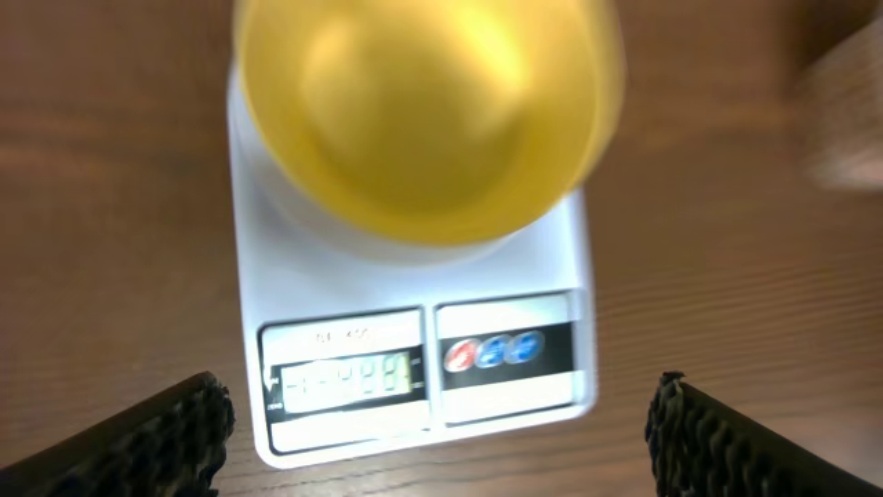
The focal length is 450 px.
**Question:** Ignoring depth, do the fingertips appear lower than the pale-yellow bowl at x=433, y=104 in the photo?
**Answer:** Yes.

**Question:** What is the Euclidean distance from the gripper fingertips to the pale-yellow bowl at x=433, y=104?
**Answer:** 12.4 centimetres.

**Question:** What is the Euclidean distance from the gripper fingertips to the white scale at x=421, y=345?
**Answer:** 10.0 centimetres.

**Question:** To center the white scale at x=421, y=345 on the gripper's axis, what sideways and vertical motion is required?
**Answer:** Left 0.9 centimetres, then down 5.1 centimetres.

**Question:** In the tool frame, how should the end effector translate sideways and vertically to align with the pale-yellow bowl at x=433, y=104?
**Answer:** Left 0.4 centimetres, then up 4.5 centimetres.

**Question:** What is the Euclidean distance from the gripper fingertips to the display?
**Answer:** 10.5 centimetres.

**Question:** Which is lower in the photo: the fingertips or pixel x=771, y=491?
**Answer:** Pixel x=771, y=491.

